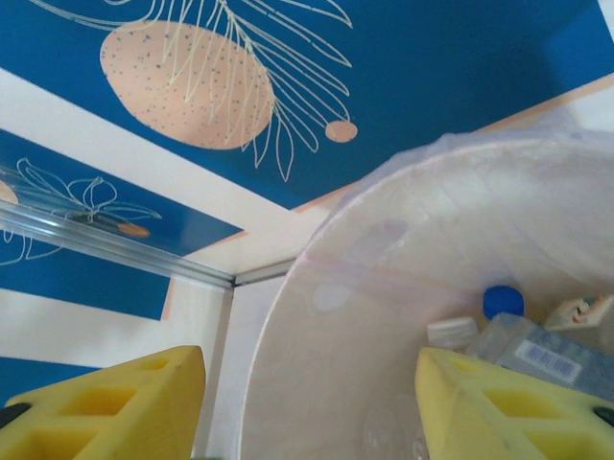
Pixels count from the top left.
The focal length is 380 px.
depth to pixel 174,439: 7.6 centimeters
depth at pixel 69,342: 69.4 centimeters
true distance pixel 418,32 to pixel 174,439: 31.0 centimeters
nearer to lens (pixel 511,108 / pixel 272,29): pixel 272,29
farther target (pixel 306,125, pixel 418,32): pixel 306,125
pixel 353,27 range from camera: 29.0 centimeters
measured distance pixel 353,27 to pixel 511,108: 17.1 centimeters
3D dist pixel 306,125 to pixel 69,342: 61.8 centimeters
